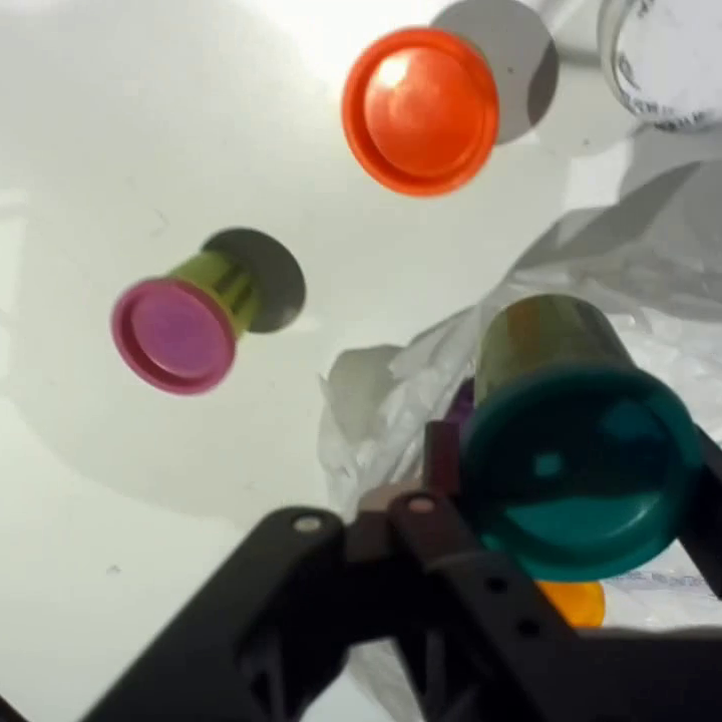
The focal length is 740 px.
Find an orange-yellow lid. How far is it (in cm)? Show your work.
Position in the image: (420, 96)
Endpoints: (342, 111), (497, 111)
Apparent size = 497 - 342 = 155 px
Actual size ≈ 4.9 cm
Depth = focal length × actual size / apparent size = 740 × 4.9 / 155 = 23.4 cm
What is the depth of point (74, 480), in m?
0.429
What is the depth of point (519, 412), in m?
0.142
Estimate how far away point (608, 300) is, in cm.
24.9
